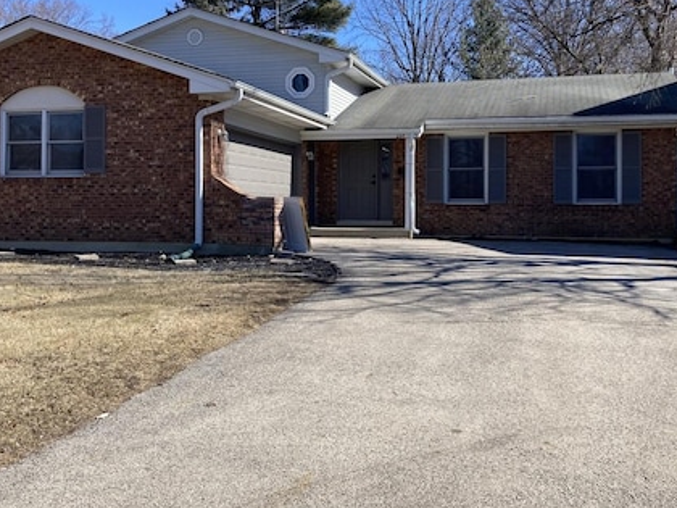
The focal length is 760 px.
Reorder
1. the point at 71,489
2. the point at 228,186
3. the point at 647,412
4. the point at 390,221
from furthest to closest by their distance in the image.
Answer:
1. the point at 390,221
2. the point at 228,186
3. the point at 647,412
4. the point at 71,489

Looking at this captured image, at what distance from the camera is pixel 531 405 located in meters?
4.45

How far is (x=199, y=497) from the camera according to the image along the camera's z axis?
10.5 ft

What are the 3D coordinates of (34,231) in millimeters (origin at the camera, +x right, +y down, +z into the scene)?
(-5296, -396, 13196)

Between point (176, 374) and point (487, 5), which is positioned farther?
point (487, 5)

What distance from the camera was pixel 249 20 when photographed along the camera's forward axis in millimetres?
31753

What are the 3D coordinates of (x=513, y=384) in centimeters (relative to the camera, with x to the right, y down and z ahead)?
(109, 81, 485)

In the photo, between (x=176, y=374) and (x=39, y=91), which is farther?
(x=39, y=91)

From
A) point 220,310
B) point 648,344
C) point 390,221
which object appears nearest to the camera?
point 648,344

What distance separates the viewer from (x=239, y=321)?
661 centimetres

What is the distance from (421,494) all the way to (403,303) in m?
4.37

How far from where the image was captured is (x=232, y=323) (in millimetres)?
6540

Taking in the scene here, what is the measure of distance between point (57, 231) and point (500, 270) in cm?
763

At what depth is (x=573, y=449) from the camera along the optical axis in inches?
148

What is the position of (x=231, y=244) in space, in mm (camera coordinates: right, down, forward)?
(-1733, -161, 12302)

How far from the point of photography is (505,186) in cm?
1647

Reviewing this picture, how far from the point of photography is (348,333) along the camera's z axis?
625cm

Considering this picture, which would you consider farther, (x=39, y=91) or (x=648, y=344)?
(x=39, y=91)

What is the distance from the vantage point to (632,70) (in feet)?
99.0

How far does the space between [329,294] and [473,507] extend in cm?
504

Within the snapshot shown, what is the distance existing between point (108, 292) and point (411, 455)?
17.6 feet

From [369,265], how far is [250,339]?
489cm

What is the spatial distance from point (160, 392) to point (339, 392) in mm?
1081
